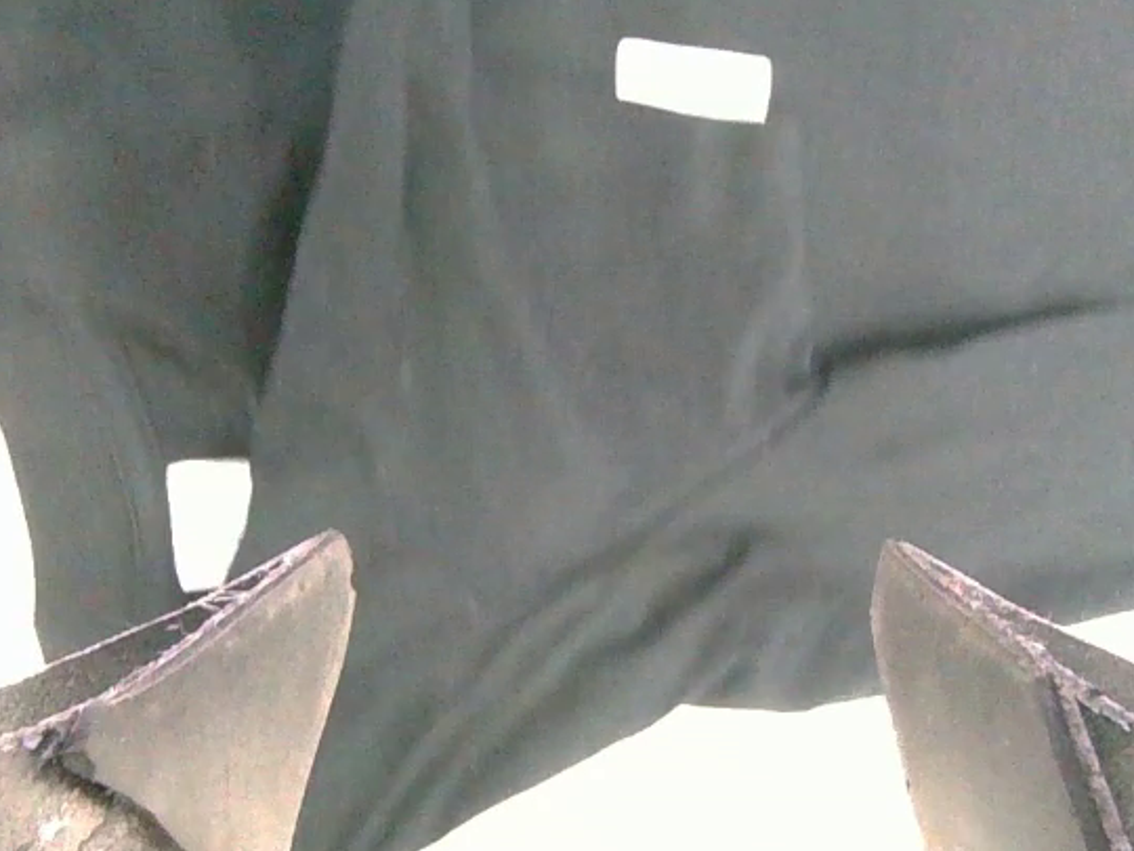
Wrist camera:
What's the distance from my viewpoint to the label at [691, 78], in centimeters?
25.9 centimeters
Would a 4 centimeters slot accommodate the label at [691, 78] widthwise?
Yes
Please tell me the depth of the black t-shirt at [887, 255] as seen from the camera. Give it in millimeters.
302 millimeters
